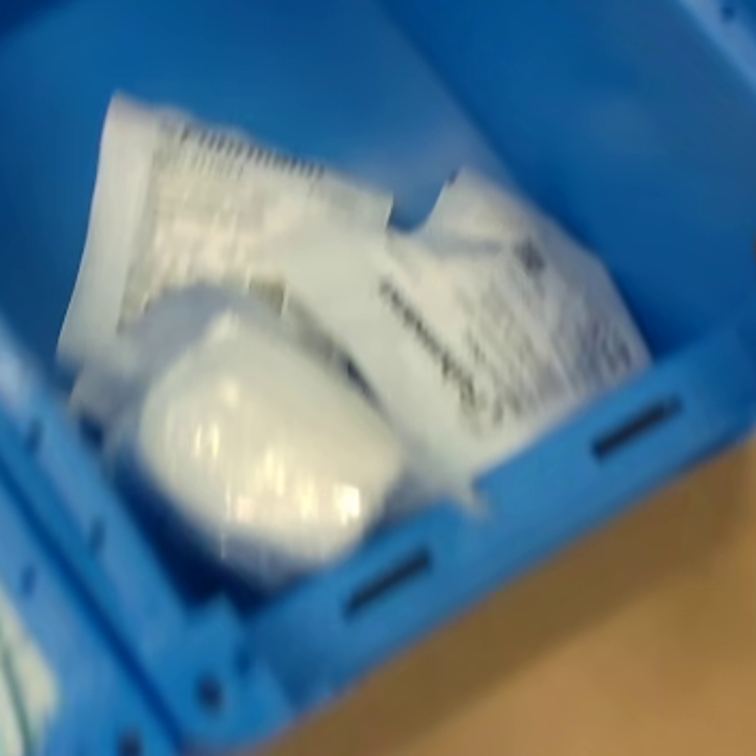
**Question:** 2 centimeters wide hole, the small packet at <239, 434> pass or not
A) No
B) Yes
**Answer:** A)

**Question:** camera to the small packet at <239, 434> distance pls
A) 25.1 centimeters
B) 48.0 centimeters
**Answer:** A)

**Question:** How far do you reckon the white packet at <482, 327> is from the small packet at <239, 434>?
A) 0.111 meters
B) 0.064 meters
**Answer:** B)

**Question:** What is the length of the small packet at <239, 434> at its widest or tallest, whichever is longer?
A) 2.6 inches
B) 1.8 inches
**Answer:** A)

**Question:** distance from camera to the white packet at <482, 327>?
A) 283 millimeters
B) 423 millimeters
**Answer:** A)

